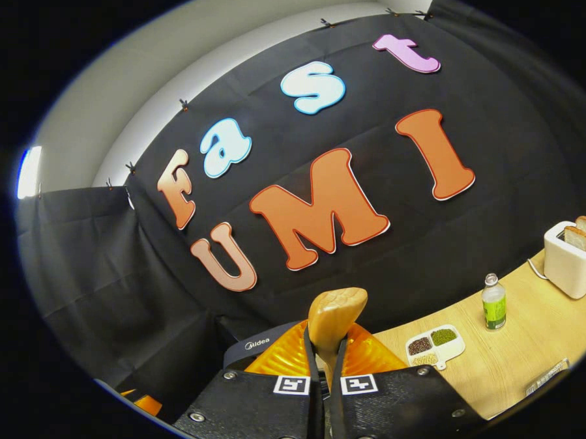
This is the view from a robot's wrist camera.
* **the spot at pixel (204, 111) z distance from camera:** 71.8 cm
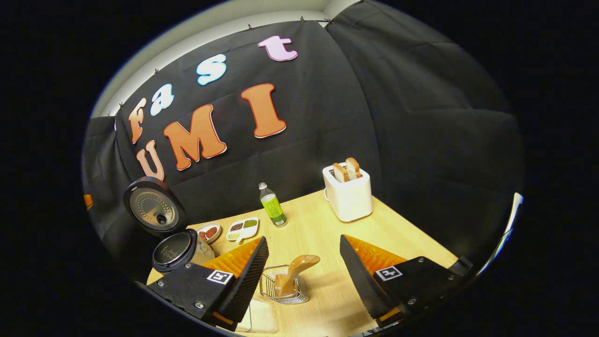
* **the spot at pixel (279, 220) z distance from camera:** 54.8 cm
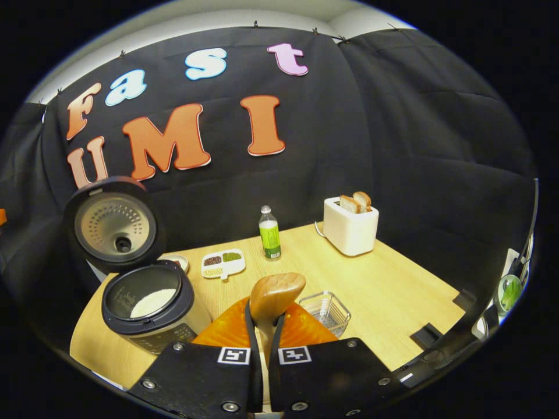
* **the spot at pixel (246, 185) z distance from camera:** 76.8 cm
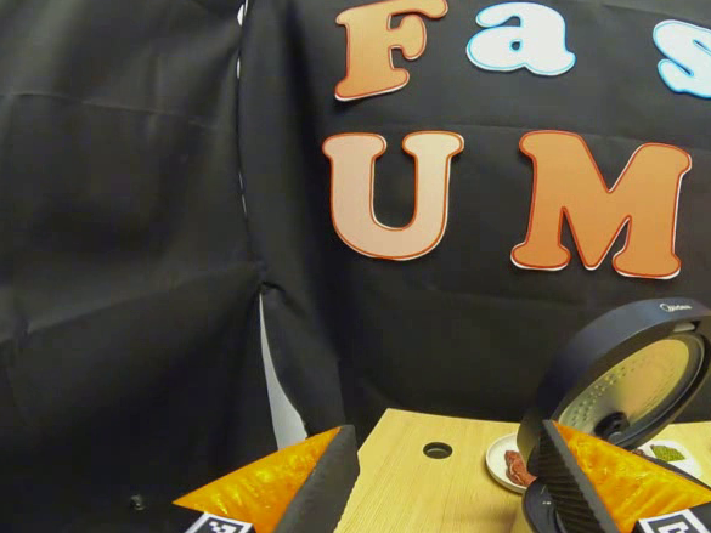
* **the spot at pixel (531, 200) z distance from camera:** 68.4 cm
